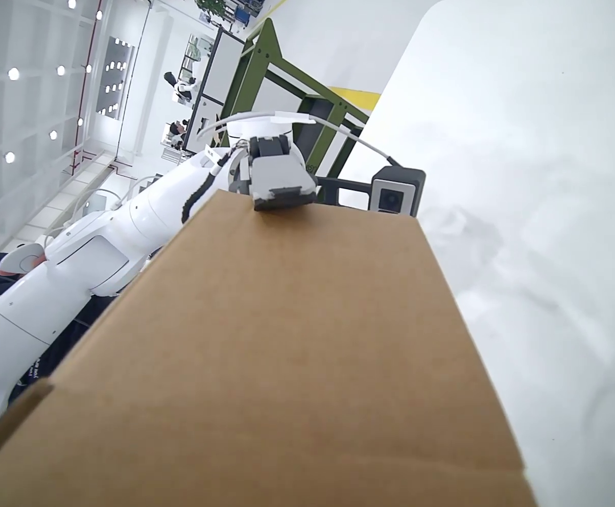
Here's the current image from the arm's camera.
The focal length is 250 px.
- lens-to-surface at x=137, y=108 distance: 4.86 meters
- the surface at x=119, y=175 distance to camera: 4.94 meters
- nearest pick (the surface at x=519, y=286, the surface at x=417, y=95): the surface at x=519, y=286
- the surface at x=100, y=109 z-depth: 4.75 meters
